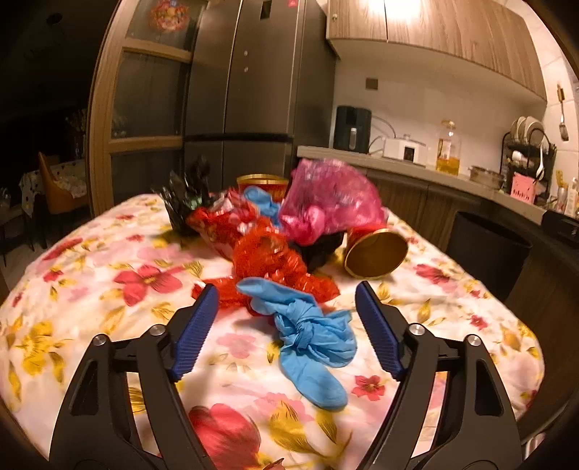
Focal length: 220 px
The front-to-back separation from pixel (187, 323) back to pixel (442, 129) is 0.89 m.
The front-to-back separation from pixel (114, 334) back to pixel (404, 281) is 0.14 m.
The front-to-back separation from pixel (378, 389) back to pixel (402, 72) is 0.94 m.
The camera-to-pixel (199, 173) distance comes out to 0.25 m.
